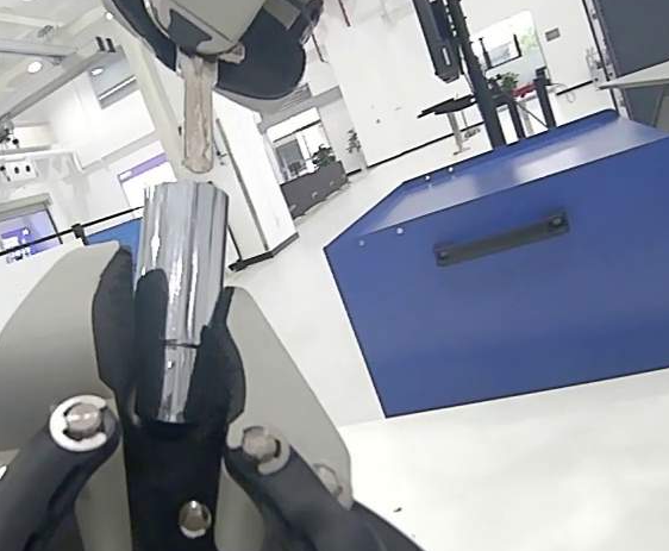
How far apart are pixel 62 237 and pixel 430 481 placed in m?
4.446

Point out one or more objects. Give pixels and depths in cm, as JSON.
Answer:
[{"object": "lock", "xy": [185, 232], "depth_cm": 12.2}, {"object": "blue cabinet", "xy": [539, 282], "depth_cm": 72.6}, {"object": "key", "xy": [198, 121], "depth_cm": 14.4}]

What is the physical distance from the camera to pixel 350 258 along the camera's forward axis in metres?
0.784

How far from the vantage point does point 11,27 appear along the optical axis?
555.3 centimetres

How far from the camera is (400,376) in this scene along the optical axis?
0.801 meters

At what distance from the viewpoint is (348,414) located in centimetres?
223.1

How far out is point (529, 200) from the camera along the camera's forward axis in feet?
2.330

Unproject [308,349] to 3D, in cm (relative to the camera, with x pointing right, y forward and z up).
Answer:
(-13.6, 316.1, -40.0)

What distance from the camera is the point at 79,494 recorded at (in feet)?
0.256

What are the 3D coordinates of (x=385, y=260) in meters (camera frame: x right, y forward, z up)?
(0.062, 0.771, 0.019)

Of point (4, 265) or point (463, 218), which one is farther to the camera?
point (4, 265)

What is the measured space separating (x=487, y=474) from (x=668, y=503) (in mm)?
140

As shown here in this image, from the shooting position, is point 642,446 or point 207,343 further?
point 642,446

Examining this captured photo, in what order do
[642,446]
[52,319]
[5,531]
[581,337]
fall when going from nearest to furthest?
[5,531] → [52,319] → [642,446] → [581,337]

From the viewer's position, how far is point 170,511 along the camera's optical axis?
105 millimetres

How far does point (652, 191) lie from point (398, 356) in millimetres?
327

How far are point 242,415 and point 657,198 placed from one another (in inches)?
26.85

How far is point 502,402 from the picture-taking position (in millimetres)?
686
